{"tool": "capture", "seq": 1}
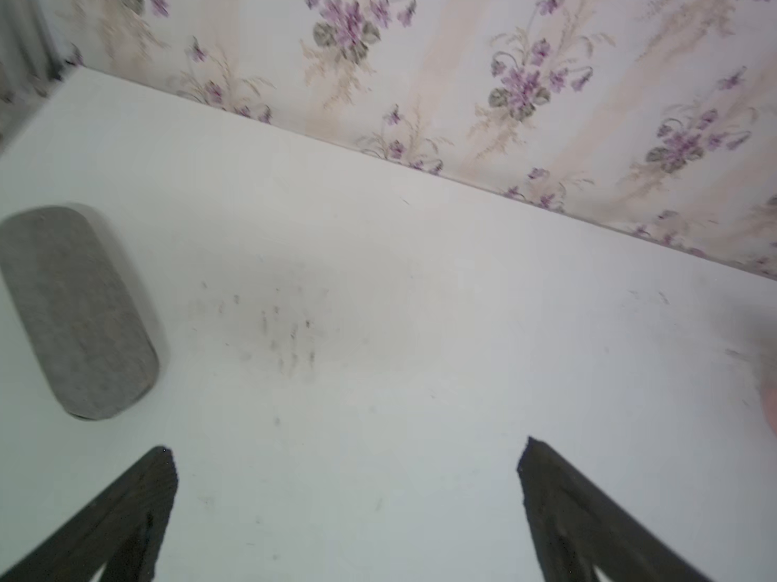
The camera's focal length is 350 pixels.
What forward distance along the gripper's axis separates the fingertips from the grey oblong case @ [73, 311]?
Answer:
About 145 mm, forward only.
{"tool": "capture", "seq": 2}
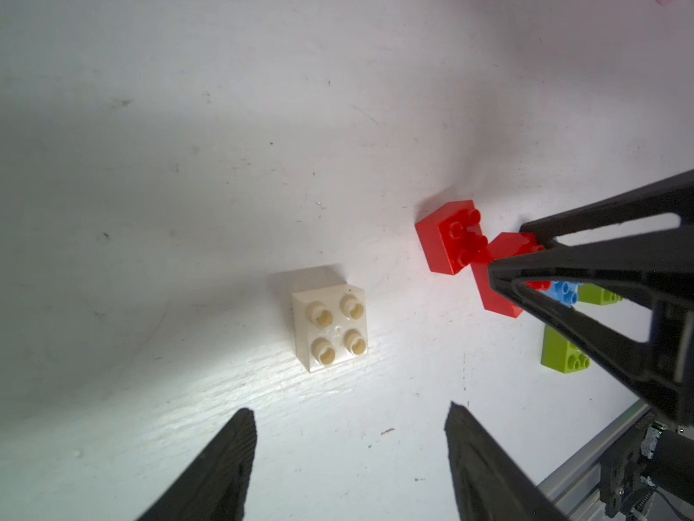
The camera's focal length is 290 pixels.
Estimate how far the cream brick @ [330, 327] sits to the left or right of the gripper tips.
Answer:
About 11 mm to the left, I think.
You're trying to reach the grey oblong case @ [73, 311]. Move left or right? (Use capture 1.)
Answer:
Left.
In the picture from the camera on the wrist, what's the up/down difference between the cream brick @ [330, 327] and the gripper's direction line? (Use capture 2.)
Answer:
Just 2 mm up.
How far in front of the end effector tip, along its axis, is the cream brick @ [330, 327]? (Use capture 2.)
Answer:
The cream brick @ [330, 327]: 42 mm.
